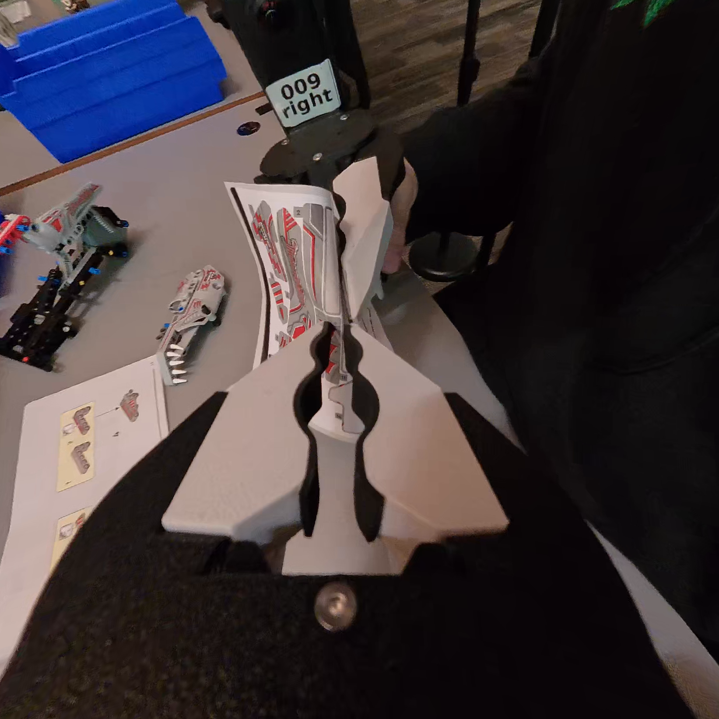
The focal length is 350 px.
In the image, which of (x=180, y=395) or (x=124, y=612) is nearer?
(x=124, y=612)

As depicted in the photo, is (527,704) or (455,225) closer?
(527,704)

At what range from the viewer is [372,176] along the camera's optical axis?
0.601 feet

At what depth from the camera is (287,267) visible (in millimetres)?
149

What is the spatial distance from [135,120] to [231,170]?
0.212 meters

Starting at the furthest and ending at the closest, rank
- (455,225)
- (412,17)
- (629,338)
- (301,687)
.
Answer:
(412,17) → (455,225) → (629,338) → (301,687)

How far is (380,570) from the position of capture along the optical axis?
0.215m

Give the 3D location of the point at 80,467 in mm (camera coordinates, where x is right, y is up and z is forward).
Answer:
(-222, -85, 264)

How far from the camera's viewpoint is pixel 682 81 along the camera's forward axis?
0.153 metres

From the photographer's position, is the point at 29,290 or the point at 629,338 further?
the point at 29,290

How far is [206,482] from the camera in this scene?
0.230 ft

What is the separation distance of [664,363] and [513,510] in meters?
0.148

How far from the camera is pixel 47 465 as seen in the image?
0.877ft

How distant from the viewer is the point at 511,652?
46mm

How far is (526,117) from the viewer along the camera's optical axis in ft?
1.004

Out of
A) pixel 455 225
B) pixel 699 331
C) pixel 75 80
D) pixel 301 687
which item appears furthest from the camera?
pixel 75 80

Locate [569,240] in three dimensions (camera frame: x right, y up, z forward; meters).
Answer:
(0.116, 0.067, 0.206)

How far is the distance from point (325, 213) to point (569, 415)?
0.577 ft

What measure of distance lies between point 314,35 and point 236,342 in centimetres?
21.8

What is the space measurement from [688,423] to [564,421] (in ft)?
0.179

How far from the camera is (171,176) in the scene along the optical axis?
456mm

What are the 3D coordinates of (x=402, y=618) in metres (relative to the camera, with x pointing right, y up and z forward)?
(0.006, -0.036, 0.049)

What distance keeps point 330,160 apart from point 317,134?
0.031m
